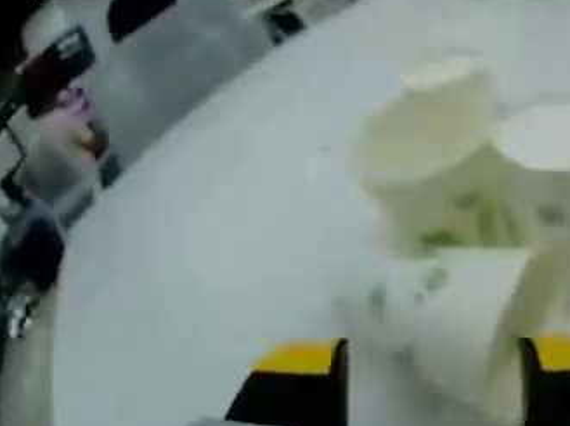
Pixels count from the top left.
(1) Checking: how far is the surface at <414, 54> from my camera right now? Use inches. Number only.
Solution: 17.0
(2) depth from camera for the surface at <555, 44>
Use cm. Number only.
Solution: 28.3
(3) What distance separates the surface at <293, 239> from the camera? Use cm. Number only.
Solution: 29.4
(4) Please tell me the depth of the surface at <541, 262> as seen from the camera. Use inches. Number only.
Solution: 4.2
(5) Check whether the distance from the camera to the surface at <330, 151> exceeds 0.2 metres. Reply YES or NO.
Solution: YES
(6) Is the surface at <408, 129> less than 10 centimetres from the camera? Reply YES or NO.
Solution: NO
